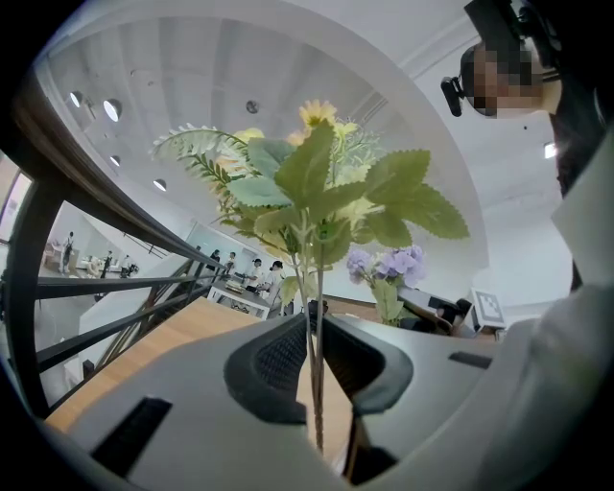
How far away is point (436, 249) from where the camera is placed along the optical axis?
2.712 meters

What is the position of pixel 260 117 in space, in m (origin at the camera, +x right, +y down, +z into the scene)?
(-0.922, -2.402, 2.132)

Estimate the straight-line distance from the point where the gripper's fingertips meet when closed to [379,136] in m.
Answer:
2.699

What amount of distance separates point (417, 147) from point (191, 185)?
21.777ft

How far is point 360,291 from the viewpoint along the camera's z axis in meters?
4.135

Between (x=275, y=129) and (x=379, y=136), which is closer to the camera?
(x=379, y=136)

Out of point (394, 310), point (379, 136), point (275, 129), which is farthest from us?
point (275, 129)

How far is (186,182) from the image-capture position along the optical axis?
4137mm

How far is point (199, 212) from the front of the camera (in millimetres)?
5308

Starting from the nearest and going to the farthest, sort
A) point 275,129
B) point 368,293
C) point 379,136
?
point 379,136 → point 275,129 → point 368,293

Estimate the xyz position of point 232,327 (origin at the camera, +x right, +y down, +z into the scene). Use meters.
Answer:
(-0.354, 0.383, 0.569)

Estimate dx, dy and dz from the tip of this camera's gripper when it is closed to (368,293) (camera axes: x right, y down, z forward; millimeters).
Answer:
(1689, 1359, 3739)

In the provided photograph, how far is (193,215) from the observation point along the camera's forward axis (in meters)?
5.370

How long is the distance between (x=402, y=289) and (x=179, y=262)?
18.986 ft

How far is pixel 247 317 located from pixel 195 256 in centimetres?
58.9

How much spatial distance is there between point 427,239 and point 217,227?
7766 millimetres

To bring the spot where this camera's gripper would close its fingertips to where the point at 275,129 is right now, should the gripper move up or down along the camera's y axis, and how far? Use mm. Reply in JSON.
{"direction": "up", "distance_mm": 2295}

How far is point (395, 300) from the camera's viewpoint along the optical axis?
0.593ft

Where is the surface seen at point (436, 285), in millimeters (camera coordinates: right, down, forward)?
(2693, 862, 2419)

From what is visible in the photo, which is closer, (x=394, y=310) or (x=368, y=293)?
(x=394, y=310)

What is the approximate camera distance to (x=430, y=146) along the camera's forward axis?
1.591 metres

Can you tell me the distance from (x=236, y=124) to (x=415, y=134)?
10.987 feet

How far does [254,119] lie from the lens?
2.181 meters

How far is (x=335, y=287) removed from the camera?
510.0 cm

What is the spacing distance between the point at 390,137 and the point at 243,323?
2.882m

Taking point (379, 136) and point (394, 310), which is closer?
point (394, 310)
